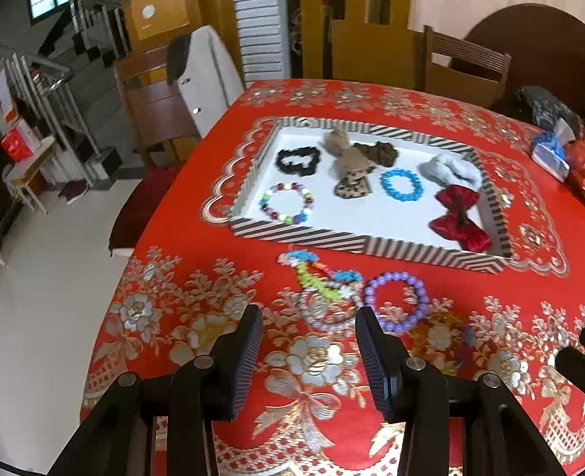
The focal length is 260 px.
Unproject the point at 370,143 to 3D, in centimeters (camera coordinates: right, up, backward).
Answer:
(12.7, 15.6, -40.4)

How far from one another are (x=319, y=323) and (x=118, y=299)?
0.797 ft

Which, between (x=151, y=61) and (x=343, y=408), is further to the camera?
(x=151, y=61)

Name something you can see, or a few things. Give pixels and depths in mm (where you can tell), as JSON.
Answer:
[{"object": "worktop", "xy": [173, 210], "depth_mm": 351}, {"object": "red bow", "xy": [459, 219], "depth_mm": 286}, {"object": "many-coloured bead bracelet", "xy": [286, 204]}, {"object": "white scrunchie", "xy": [450, 167], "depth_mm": 319}, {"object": "purple bead bracelet", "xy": [395, 300]}, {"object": "pale pink bracelet", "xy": [328, 311]}]

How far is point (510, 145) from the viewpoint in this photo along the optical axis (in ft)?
1.414

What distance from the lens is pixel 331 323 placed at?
9.53 inches

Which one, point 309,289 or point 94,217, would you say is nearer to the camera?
point 309,289

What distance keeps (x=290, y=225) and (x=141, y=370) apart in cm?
22.1

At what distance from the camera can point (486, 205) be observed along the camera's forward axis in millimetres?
297

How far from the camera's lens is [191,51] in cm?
68.5

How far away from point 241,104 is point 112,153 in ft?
6.013

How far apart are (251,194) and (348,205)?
125mm

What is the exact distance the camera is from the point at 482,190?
0.313 m

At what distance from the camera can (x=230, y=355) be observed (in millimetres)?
82

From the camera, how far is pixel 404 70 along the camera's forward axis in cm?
83.0

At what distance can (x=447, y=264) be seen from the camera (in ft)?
0.849

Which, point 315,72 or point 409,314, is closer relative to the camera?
point 409,314

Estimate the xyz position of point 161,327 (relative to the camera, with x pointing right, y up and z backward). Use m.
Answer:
(-0.141, -0.093, -0.248)
